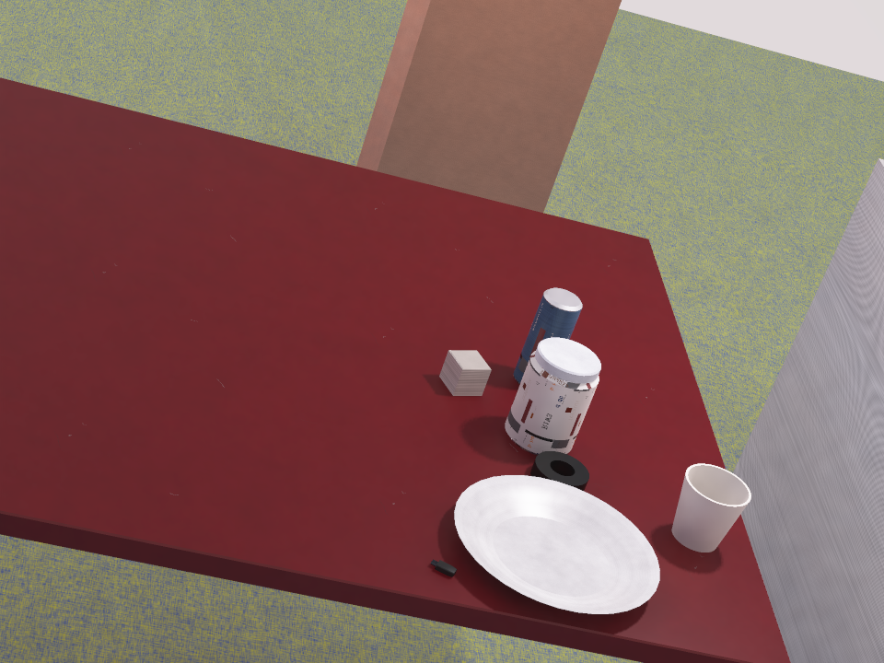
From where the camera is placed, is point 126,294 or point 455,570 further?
point 126,294

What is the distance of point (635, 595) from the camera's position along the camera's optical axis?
2025mm

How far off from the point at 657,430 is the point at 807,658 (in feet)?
1.799

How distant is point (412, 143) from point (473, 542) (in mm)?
2006

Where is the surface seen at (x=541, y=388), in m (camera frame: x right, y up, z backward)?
(0.121, -0.069, -2.204)

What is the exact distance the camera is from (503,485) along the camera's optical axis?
213.1 centimetres

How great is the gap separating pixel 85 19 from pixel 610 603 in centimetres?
347.9

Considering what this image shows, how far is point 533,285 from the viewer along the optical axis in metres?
2.644

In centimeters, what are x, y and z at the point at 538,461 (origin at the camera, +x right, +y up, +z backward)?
(11.7, -15.8, -220.1)

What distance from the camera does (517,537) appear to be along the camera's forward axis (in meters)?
2.078

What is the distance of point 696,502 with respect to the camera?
7.010 ft

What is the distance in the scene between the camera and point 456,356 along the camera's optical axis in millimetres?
2310

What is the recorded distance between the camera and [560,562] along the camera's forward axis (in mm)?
2061

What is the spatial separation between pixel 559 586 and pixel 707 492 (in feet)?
0.918

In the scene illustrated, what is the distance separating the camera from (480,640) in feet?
10.594

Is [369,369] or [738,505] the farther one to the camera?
[369,369]

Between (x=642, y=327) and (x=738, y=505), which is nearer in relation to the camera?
(x=738, y=505)
